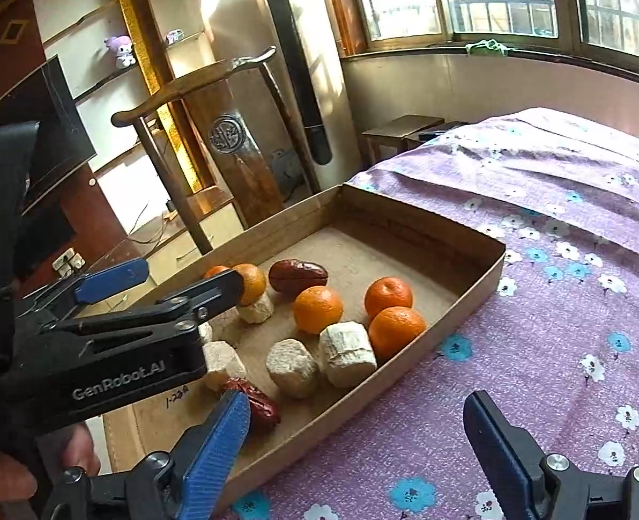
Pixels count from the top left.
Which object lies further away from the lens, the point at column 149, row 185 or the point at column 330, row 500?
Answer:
The point at column 149, row 185.
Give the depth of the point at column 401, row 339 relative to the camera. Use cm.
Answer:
18.4 cm.
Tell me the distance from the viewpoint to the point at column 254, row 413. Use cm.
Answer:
17.3 cm.
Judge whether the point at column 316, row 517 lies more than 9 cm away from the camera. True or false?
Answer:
True.
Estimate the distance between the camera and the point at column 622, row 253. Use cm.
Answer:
20.7 cm.
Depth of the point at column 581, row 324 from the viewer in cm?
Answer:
18.1 cm.
